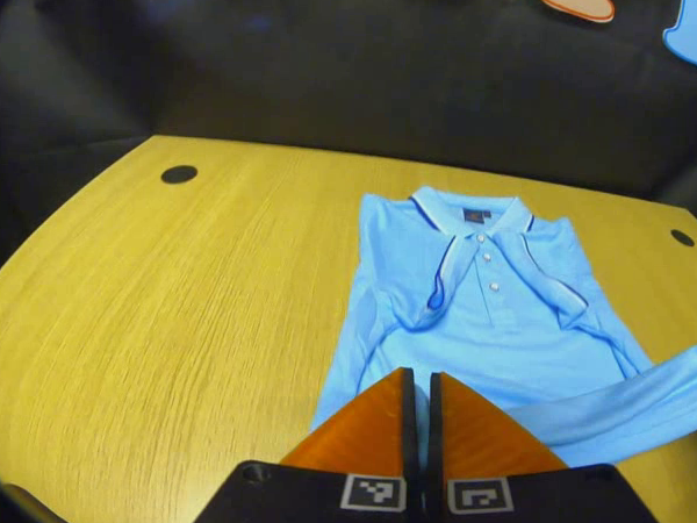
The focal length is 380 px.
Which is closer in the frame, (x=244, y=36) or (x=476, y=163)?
(x=244, y=36)

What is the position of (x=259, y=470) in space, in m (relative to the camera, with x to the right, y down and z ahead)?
(-0.024, 0.057, 0.075)

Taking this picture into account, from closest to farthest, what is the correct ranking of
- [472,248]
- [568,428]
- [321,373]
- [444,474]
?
[444,474], [568,428], [321,373], [472,248]

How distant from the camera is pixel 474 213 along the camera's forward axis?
0.44 meters

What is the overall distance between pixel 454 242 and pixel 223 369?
0.884 feet

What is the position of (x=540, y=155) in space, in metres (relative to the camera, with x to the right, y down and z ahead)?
(0.309, -0.195, 0.522)

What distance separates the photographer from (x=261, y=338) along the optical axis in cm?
28.4

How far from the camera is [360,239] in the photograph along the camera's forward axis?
38.7cm

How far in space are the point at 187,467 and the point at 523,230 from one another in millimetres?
434

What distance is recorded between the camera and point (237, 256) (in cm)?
35.5

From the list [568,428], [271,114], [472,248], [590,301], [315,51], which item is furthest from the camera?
[271,114]

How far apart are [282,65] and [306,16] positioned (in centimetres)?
8.6

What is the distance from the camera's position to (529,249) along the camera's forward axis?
0.37m

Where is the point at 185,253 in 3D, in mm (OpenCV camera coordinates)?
(-166, -5, 351)

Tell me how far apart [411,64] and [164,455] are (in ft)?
1.82

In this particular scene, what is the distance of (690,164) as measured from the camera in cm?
46.0

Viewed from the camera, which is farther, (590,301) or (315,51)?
(315,51)

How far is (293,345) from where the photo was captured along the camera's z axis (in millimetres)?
282

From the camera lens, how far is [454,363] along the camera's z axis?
0.875 ft

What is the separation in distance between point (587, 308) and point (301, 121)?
47.2cm

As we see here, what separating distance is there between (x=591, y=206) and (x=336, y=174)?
40.6 cm

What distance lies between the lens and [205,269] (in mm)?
338

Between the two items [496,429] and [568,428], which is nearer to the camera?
[496,429]
